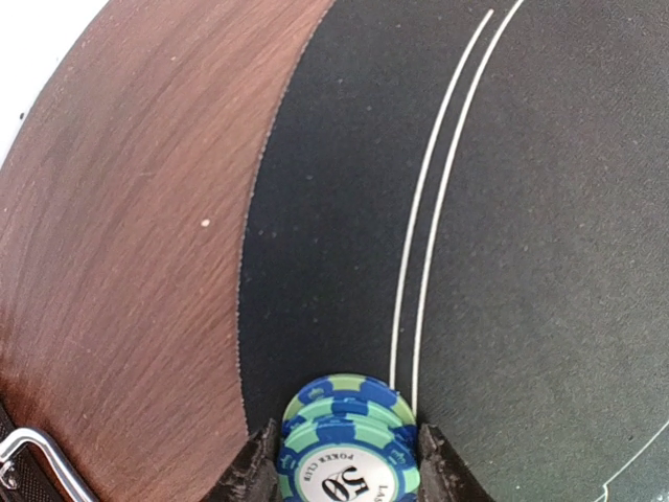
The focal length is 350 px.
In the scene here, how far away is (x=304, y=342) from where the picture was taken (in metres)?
0.098

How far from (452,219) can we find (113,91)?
13.6 centimetres

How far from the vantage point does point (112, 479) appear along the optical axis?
116 millimetres

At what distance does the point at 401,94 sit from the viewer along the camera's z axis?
0.303 ft

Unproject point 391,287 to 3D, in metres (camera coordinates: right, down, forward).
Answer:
(0.013, 0.007, 0.094)

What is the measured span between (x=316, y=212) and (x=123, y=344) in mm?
87

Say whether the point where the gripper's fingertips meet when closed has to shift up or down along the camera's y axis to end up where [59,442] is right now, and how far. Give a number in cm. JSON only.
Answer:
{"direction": "down", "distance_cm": 3.8}

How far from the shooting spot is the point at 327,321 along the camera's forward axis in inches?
3.81

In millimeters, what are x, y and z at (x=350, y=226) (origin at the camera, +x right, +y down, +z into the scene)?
(2, -10, 95)

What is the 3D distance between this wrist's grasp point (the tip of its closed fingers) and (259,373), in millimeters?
33

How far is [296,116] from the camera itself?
0.318 ft

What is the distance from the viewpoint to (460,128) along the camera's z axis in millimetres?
90

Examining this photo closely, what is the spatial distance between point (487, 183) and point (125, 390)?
5.64 inches

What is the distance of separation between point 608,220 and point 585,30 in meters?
0.066

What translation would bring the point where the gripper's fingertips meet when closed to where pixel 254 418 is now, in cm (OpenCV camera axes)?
(-2.9, -0.4, 0.8)

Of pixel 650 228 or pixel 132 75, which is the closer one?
pixel 650 228

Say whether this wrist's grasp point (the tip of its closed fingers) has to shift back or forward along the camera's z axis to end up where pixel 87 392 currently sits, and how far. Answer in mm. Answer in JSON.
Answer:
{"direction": "forward", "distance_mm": 22}

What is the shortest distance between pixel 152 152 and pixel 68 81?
0.078 meters

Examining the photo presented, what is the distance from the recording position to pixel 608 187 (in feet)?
0.274

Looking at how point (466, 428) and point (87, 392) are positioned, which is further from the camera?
point (87, 392)

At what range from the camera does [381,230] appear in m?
0.094

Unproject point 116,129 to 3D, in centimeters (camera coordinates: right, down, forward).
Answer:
(-8.7, -5.1, 11.0)

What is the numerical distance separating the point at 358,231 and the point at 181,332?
2.61 inches

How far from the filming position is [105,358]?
0.112 m

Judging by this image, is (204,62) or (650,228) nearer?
(650,228)
